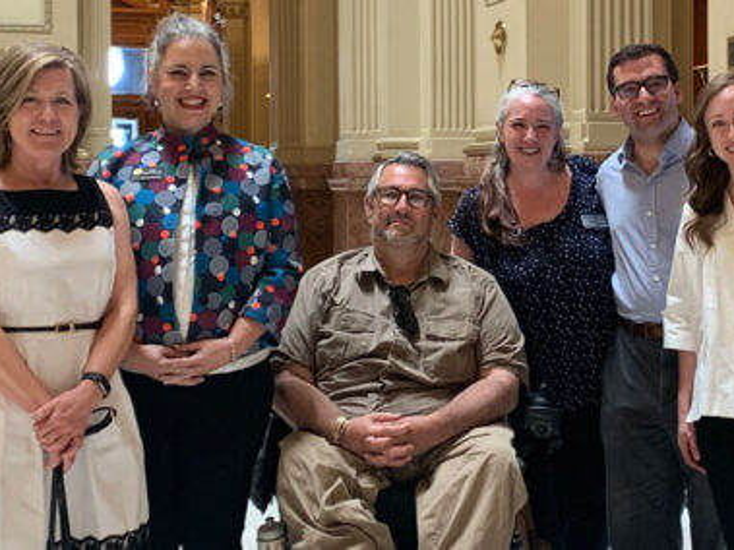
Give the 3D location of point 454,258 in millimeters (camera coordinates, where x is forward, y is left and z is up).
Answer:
(4514, -220, 41)

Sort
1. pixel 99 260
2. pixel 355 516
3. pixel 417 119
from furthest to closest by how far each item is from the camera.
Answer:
pixel 417 119 → pixel 355 516 → pixel 99 260

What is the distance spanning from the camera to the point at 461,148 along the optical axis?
10937 mm

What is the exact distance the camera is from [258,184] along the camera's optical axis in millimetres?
4045

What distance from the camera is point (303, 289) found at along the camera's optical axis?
4571 mm

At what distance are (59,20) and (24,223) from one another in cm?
698

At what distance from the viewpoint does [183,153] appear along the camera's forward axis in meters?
4.00

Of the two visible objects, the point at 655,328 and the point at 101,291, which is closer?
the point at 101,291

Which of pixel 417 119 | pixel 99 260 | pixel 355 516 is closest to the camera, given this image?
pixel 99 260

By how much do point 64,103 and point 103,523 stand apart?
2.74ft

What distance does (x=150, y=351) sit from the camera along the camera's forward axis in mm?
3876

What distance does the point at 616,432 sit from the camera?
4.37m

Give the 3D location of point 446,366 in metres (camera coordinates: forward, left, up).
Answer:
(4.45, -0.20, -0.23)

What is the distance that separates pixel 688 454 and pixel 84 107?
5.10 feet

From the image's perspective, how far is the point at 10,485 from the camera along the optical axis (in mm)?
3549

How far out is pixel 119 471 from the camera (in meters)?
3.64

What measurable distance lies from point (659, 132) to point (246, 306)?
3.73ft

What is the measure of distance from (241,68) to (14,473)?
66.3 feet

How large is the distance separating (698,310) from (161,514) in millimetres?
1298

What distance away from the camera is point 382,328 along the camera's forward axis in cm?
448

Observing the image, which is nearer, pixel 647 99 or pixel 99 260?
pixel 99 260

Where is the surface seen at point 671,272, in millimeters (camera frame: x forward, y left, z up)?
(4195, -717, 7)

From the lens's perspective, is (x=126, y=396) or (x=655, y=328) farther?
(x=655, y=328)
